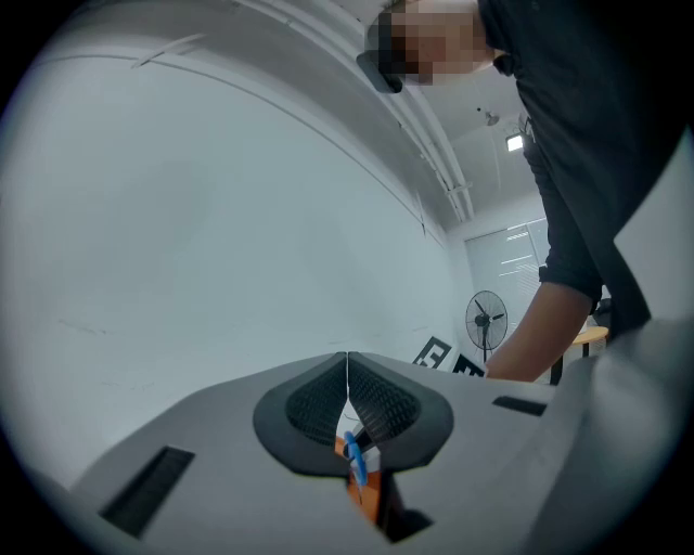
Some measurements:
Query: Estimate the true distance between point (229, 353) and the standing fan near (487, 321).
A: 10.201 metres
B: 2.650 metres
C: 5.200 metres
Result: B
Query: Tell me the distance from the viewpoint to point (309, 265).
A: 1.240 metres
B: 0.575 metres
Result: B
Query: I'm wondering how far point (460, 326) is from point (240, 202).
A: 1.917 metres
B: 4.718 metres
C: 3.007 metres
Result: C
